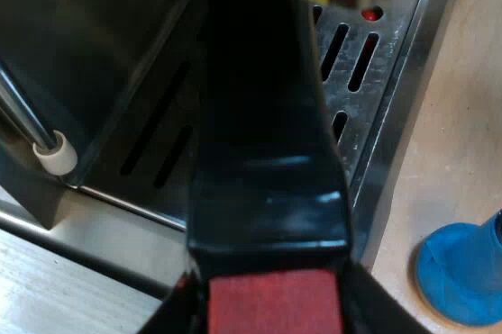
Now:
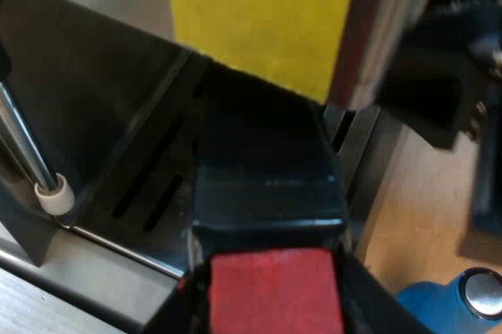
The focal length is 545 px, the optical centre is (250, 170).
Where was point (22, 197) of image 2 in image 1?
[23, 158]
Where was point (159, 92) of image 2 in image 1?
[162, 37]
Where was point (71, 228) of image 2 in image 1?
[79, 188]
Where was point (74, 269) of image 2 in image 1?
[85, 230]
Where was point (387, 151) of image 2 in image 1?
[413, 86]
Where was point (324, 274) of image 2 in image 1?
moved
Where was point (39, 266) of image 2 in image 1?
[48, 228]
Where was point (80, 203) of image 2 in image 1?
[86, 160]
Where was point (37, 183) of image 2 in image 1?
[34, 142]
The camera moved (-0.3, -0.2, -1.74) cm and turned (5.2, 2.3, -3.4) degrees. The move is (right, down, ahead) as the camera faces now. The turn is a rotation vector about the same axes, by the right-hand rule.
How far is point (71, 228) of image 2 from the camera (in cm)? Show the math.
Same point in image 1: (79, 188)
Lens distortion: small
With the camera's turn undone = (79, 188) rotated by (-5.2, -2.3, 3.4) degrees = (51, 227)
Parallax in x = 51 - 71 = -20 px
Pixels from centre = 51 - 250 = -199 px
Depth = (focal length * move right - pixels from centre * move ahead) / parallax = (545 * (-0.3) - (-199) * (-1.74)) / (-20) = (-163.5 - 346.26) / (-20) = -509.76 / (-20) = 25.5 cm
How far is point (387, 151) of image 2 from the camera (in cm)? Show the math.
Same point in image 1: (413, 86)
Lens distortion: small
With the camera's turn undone = (413, 86) rotated by (-5.2, -2.3, 3.4) degrees = (391, 146)
Parallax in y = 146 - 151 = -5 px, too small to triangulate
Depth by eye ≈ 28.6 cm
